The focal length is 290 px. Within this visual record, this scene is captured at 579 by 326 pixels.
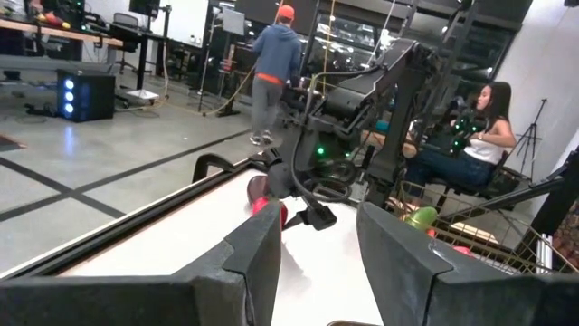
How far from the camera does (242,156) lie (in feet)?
10.35

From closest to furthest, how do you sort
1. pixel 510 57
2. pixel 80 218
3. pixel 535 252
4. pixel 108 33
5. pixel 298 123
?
1. pixel 298 123
2. pixel 535 252
3. pixel 80 218
4. pixel 108 33
5. pixel 510 57

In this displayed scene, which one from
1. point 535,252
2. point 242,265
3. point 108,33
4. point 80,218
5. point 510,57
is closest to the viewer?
point 242,265

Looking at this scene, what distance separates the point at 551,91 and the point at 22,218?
5064 mm

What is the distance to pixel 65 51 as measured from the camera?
2896 millimetres

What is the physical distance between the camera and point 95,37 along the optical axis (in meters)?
2.76

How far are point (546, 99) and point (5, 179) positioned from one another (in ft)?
17.06

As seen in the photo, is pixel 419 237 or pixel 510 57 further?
pixel 510 57

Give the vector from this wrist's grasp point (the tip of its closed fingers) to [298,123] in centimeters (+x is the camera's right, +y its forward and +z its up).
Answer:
(-0.1, 31.7, 8.0)

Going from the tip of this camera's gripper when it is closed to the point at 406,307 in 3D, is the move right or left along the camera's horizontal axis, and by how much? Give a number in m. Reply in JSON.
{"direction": "right", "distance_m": 0.017}

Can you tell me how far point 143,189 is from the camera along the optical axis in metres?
2.06

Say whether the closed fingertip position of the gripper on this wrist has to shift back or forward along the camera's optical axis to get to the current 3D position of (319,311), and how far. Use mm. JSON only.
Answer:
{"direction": "forward", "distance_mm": 300}

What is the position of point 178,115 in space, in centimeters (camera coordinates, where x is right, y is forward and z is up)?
(-151.2, 388.2, 66.8)

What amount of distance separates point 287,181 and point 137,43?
3.87 metres

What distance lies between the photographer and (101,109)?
3.00 m

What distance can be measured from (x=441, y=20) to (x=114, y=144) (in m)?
4.16

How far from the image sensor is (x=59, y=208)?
5.414 feet

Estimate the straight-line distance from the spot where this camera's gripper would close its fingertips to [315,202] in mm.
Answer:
382

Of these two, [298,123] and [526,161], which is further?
[526,161]

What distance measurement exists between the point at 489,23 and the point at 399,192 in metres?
4.21

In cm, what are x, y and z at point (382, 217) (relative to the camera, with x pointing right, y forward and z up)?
(2.7, 9.0, -1.6)

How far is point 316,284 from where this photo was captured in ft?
1.51

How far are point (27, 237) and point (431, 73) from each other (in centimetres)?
184.1

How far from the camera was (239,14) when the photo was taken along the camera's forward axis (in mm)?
3947

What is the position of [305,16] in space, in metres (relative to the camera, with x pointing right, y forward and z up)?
(0.174, 3.969, 2.027)

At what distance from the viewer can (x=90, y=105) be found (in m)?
2.88

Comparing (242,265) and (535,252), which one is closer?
(242,265)
